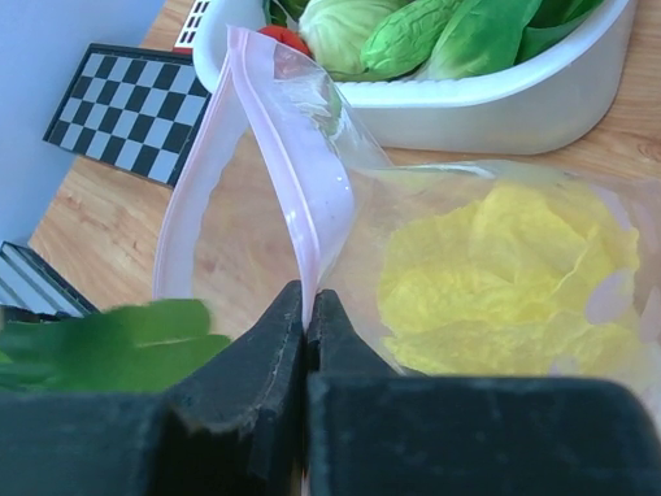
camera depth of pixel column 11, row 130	76.7 centimetres.
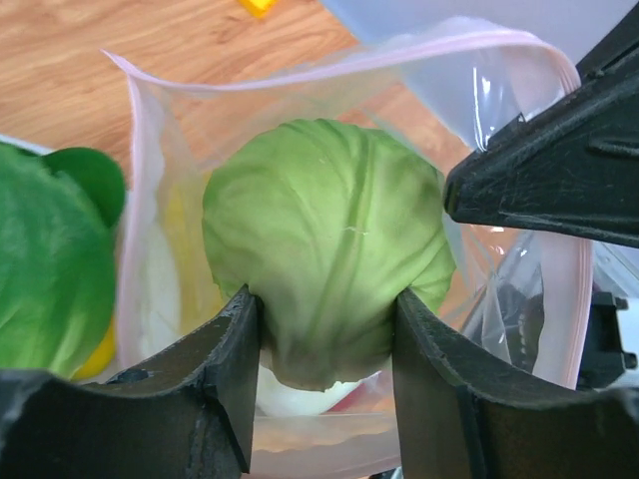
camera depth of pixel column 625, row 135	10.0 centimetres.
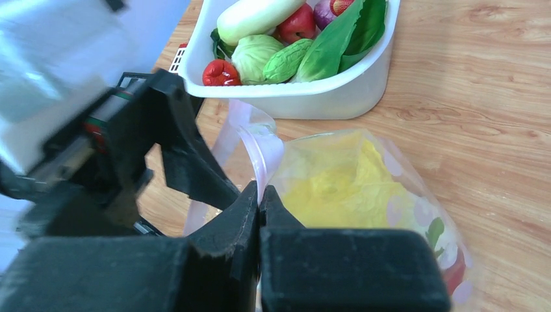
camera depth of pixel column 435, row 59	43.2 centimetres.
